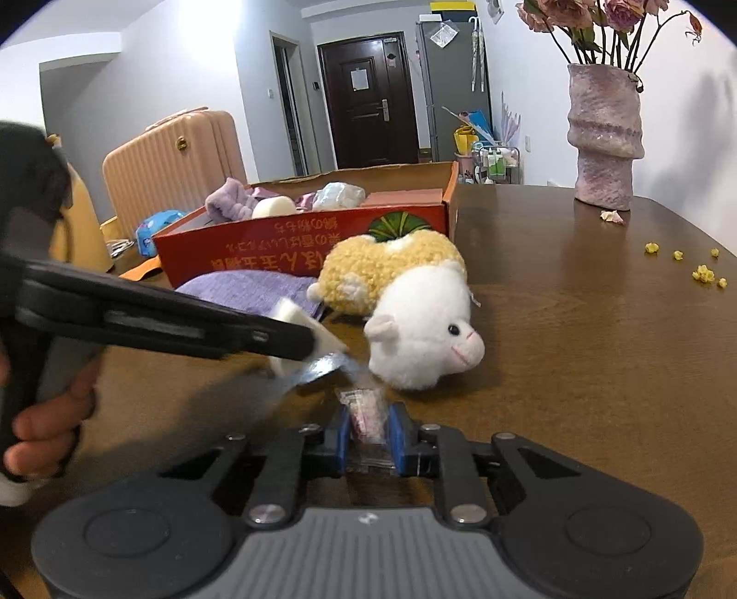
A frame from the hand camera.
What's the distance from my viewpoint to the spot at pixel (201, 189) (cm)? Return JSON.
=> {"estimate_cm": 54.4}
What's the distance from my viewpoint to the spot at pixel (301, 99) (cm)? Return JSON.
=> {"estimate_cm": 336.7}
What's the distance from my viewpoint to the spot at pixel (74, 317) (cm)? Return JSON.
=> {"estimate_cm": 7.3}
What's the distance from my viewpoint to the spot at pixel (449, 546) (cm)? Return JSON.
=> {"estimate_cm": 4.8}
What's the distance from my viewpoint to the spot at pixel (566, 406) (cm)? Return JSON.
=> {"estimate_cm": 16.1}
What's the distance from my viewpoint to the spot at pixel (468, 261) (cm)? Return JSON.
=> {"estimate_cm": 31.5}
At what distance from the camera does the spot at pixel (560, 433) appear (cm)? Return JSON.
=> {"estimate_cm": 14.9}
